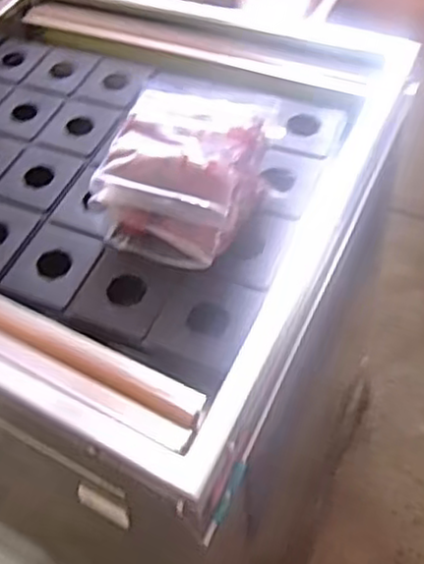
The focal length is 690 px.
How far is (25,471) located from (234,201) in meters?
0.805

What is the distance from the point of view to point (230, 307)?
0.648 meters

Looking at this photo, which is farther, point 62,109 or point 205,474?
point 62,109

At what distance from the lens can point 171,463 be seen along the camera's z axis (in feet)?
1.746

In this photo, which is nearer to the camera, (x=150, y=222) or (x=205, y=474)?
(x=205, y=474)

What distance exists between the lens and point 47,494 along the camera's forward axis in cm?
123.3

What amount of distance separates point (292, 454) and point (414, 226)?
2.263 feet

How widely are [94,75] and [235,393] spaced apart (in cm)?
50.3

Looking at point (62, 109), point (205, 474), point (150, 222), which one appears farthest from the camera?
point (62, 109)

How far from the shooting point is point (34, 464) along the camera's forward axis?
1.242 metres

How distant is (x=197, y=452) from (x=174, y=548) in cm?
76.3

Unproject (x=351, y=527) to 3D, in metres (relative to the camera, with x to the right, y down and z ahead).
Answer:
(0.224, 0.397, 1.316)

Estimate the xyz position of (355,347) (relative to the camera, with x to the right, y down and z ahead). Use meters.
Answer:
(0.266, 0.112, 1.420)

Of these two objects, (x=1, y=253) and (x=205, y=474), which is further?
(x=1, y=253)

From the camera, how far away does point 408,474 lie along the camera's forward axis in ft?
4.500

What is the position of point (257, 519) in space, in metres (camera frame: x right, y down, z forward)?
(0.066, 0.387, 1.293)

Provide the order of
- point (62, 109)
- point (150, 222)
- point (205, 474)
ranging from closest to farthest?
point (205, 474) → point (150, 222) → point (62, 109)

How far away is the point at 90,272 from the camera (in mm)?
671

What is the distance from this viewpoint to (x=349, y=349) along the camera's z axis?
55.69 inches

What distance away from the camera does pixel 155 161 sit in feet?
2.000

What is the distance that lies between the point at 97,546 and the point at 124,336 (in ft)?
2.283

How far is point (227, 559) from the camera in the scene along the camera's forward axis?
1.248 metres

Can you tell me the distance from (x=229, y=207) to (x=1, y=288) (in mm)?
244
